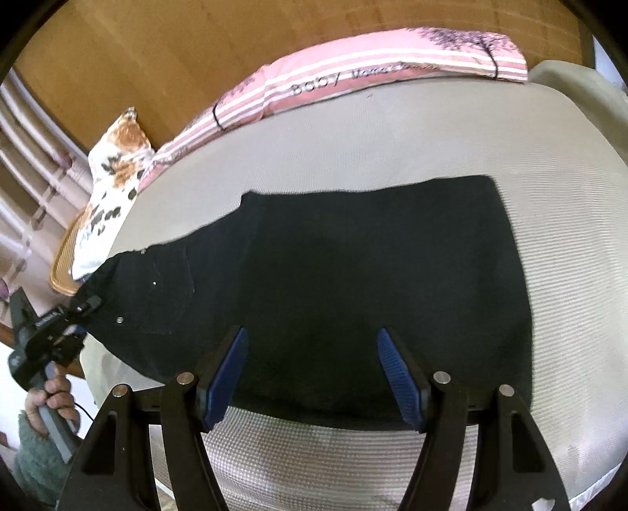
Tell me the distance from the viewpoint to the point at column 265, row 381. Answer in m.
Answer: 0.185m
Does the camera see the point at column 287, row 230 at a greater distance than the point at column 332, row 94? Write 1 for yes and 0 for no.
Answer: 0
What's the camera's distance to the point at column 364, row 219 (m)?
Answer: 0.221m
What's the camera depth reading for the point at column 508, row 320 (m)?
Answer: 0.132m
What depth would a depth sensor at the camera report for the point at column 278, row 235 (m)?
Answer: 0.249m
